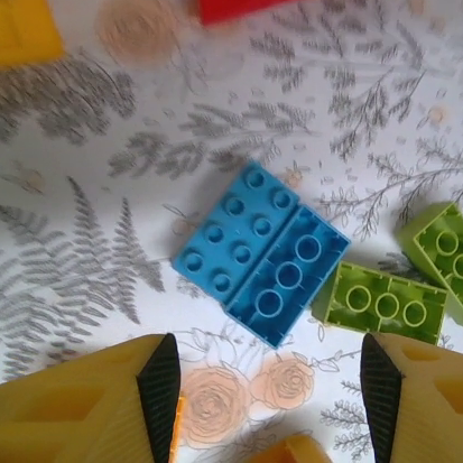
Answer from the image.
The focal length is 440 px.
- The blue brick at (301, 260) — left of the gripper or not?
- No
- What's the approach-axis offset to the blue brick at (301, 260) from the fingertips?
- 109 mm
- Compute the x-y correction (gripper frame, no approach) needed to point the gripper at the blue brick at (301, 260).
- Right: 17 mm and down: 51 mm
